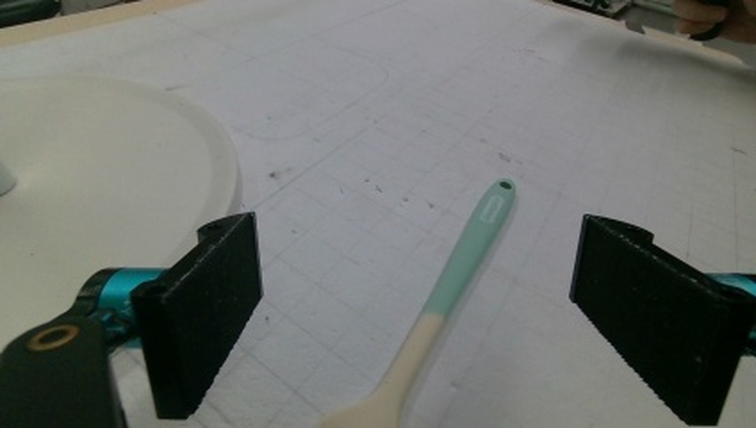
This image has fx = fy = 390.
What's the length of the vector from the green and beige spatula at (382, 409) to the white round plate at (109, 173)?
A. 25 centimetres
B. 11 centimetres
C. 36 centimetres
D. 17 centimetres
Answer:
D
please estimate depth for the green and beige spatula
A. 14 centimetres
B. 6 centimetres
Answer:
A
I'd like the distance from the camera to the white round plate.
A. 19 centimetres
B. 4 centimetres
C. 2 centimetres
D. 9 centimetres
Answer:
A
